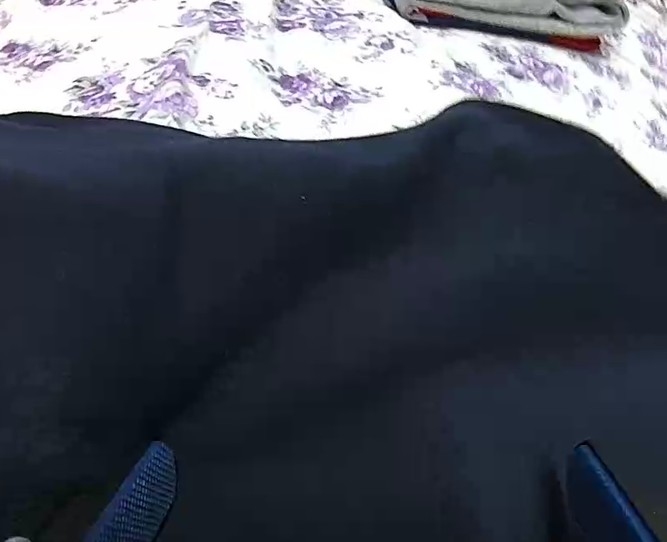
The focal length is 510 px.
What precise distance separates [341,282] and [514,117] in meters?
0.111

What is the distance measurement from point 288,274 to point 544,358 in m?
0.077

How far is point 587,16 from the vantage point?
0.363 meters

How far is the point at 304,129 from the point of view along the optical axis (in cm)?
21.8

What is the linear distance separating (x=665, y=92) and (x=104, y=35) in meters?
0.482

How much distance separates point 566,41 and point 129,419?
446 millimetres

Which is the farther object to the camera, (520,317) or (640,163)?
(640,163)

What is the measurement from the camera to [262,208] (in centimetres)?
13.5

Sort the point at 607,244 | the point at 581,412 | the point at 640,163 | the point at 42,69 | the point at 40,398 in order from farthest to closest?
the point at 640,163, the point at 42,69, the point at 607,244, the point at 581,412, the point at 40,398

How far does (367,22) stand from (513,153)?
0.189 metres

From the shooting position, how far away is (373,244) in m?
0.146

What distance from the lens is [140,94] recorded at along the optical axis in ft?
0.638

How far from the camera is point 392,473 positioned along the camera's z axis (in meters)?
0.112

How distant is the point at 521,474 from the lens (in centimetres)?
11.6

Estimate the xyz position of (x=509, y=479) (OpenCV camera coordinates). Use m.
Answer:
(0.043, 0.052, 0.115)

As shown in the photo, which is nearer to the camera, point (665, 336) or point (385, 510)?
point (385, 510)

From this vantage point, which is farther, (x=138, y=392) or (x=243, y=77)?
(x=243, y=77)

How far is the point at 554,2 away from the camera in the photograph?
35.2 centimetres

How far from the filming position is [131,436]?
0.104m

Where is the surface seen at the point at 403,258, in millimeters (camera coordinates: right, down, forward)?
(20, -4, 146)

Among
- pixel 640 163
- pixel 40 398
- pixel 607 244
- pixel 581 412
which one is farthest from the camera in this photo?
pixel 640 163

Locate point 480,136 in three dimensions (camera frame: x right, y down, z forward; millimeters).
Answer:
(54, -51, 182)

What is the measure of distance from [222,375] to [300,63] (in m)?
0.198
